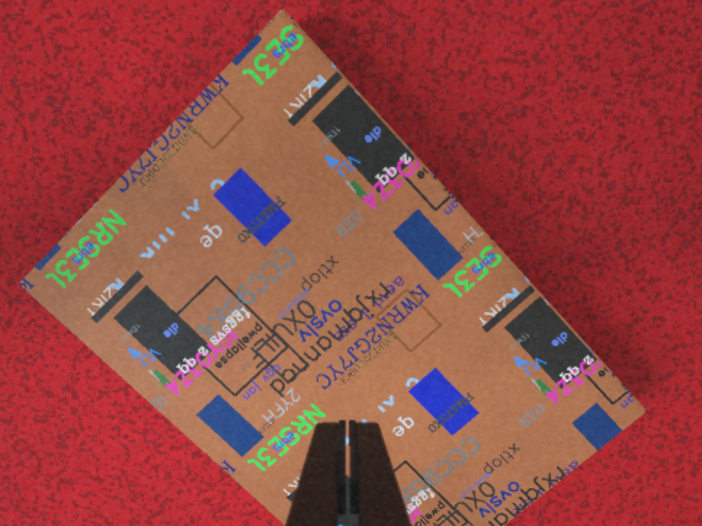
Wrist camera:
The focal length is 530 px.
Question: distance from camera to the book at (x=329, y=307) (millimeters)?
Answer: 218

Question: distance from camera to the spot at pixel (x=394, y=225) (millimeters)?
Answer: 212

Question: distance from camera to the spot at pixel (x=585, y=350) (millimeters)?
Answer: 223

